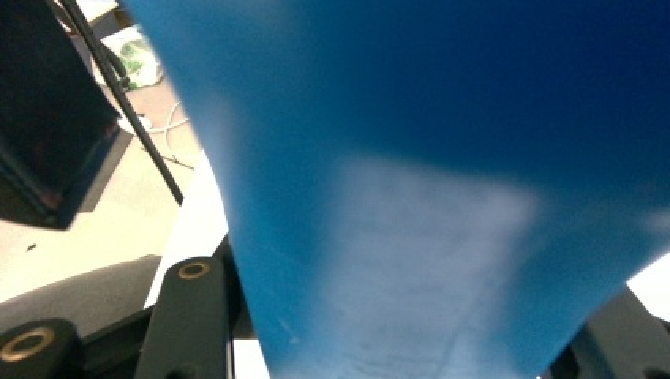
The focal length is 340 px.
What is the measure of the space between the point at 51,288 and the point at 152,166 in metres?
1.28

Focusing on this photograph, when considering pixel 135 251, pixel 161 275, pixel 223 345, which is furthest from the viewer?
pixel 135 251

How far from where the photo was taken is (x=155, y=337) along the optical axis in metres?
0.06

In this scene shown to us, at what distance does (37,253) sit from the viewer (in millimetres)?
1215

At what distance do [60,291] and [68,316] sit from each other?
1.50 inches

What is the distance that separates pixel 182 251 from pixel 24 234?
4.550 feet

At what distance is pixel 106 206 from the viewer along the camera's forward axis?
1371mm

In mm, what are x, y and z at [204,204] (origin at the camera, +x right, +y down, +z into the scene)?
(-141, 17, 374)

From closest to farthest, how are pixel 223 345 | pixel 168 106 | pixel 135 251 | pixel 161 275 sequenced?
pixel 223 345
pixel 161 275
pixel 135 251
pixel 168 106

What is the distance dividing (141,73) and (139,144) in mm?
843

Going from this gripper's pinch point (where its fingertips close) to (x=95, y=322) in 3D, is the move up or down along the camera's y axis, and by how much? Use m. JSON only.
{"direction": "down", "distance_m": 0.133}

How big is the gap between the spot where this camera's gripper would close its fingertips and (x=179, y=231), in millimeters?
292

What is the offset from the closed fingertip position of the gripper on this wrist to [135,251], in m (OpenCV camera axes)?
(-0.715, 0.216, 1.098)

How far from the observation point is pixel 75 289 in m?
0.38

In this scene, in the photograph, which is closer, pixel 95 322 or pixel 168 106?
pixel 95 322

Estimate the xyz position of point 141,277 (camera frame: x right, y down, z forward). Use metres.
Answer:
(-0.227, 0.104, 0.402)

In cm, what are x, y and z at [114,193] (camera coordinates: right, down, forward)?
(-91.5, 1.8, 142.1)

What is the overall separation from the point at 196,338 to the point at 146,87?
2.39 metres

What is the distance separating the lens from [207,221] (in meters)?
0.36

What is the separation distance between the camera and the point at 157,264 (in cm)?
42.0

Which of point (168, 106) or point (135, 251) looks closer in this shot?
point (135, 251)

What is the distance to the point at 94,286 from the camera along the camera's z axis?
0.38 m

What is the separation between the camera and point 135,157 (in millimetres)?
1580

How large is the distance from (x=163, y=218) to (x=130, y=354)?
1.39 metres

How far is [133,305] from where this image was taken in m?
0.38

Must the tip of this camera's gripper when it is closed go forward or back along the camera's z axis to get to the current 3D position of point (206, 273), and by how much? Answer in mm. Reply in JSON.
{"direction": "back", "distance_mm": 36}
